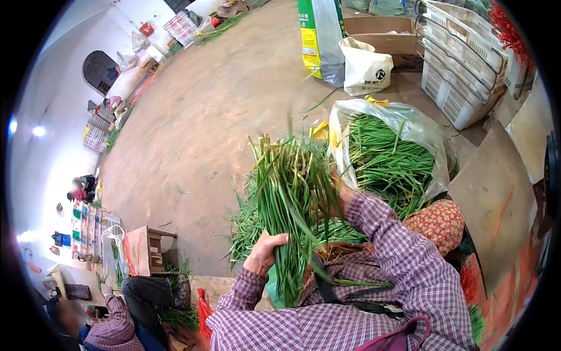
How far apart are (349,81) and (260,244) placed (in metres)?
0.951

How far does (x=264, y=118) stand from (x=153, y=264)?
1191 millimetres

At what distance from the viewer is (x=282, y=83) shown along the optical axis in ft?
3.908

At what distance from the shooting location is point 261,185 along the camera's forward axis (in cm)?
32.7

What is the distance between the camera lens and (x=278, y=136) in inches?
41.15

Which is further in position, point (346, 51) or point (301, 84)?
point (301, 84)

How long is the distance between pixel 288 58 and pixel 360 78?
823 millimetres

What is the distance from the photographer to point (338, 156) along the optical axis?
69.3 cm

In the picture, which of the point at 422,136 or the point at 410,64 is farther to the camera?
the point at 410,64

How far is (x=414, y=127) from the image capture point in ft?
1.709

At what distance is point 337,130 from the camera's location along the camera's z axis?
0.732m

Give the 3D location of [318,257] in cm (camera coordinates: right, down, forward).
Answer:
(9.7, 23.7, 48.8)

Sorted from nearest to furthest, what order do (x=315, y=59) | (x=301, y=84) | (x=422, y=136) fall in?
(x=422, y=136)
(x=315, y=59)
(x=301, y=84)

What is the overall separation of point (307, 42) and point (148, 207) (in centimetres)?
178.9

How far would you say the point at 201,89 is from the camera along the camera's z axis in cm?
161.1

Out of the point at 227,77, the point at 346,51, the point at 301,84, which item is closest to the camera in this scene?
the point at 346,51

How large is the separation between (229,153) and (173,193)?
57.0 centimetres

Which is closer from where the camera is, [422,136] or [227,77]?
[422,136]

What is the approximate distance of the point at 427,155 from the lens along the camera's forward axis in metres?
0.522

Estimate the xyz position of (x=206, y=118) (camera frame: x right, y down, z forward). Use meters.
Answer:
(-0.682, -0.509, 1.403)

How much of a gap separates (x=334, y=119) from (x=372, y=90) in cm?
43.3

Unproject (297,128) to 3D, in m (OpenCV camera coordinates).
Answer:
(0.071, -0.275, 0.999)

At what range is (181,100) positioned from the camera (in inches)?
68.09
